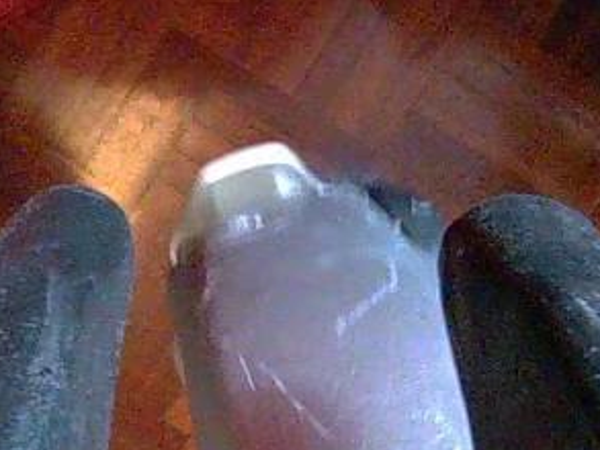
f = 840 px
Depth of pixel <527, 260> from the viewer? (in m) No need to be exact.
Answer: 0.09
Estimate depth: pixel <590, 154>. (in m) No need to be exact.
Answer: 0.62
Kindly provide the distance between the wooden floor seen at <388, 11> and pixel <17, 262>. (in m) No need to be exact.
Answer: 0.55
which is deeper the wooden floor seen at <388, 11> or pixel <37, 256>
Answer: wooden floor seen at <388, 11>
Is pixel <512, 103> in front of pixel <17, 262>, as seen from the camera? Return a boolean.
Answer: False
